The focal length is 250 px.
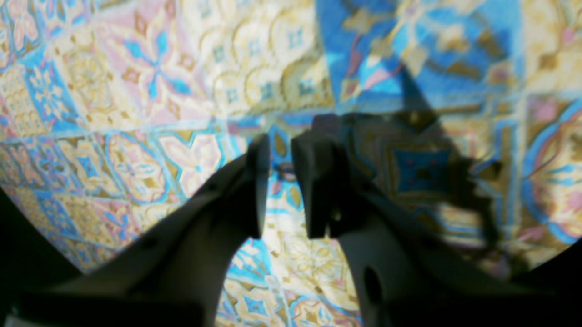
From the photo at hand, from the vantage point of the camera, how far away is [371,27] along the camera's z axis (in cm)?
12.9

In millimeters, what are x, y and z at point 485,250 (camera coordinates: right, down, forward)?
(121, 54, 156)

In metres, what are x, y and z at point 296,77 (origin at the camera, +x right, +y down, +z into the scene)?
(0.001, -0.056, 0.155)

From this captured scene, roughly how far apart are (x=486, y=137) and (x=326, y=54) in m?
0.10

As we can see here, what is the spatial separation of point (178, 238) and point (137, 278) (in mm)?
13

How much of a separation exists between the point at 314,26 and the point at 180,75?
0.11m

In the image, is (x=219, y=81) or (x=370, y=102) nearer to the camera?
(x=370, y=102)

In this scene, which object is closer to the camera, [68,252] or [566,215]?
[566,215]

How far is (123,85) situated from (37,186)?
382 mm

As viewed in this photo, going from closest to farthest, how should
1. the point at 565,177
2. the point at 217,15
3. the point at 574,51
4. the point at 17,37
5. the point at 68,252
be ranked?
the point at 574,51, the point at 565,177, the point at 217,15, the point at 17,37, the point at 68,252

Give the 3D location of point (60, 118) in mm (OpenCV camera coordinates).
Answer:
(-283, -58, 293)

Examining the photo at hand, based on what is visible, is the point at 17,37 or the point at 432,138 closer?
the point at 432,138

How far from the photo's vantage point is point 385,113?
0.14 m

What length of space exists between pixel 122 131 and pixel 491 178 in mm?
313

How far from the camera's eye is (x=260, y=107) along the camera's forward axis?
17.5 cm

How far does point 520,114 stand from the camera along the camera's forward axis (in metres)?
0.12

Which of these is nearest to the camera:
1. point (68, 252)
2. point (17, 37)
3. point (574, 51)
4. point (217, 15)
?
point (574, 51)

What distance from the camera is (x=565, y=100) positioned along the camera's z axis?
0.11 meters

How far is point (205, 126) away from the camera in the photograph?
203 mm

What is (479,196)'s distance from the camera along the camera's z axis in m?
0.14

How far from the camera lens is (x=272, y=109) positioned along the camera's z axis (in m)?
0.17

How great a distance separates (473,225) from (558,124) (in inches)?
2.72

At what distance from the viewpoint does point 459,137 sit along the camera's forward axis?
0.14 m
